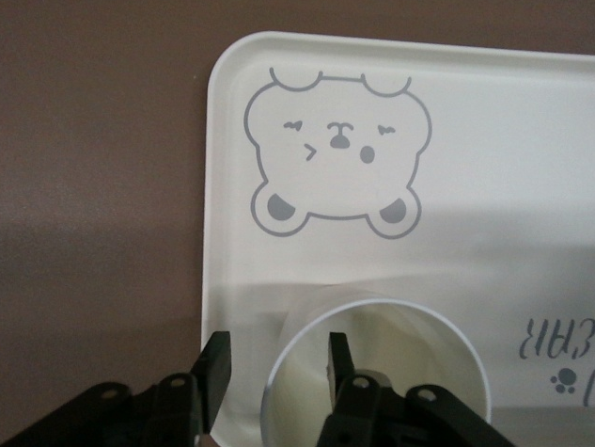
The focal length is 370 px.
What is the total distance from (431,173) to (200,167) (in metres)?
0.128

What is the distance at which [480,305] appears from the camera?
20.7cm

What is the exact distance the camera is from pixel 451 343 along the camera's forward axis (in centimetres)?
16.6

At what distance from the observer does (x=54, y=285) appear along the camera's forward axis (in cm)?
19.2

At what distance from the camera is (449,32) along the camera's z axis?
20.8 centimetres

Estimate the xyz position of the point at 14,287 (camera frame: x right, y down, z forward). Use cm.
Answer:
(-14.8, 3.4, 19.0)

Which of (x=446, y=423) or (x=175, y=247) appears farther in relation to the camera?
(x=175, y=247)

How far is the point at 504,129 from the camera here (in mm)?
207

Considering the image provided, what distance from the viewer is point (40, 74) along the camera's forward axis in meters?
0.191

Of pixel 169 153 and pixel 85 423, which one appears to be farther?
pixel 169 153

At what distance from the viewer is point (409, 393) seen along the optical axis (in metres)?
0.109

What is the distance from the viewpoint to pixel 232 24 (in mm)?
199

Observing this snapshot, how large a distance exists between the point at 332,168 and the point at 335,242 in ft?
0.132

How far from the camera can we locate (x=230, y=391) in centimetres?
19.5

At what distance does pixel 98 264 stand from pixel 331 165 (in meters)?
0.136

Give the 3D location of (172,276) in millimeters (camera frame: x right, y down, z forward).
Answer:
(-67, 28, 197)

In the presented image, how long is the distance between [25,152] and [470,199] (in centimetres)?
24.2

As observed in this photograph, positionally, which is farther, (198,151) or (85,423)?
(198,151)

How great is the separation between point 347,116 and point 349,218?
5.6cm

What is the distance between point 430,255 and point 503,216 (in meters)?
0.049

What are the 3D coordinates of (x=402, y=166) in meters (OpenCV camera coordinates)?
(0.059, -0.032, 0.203)
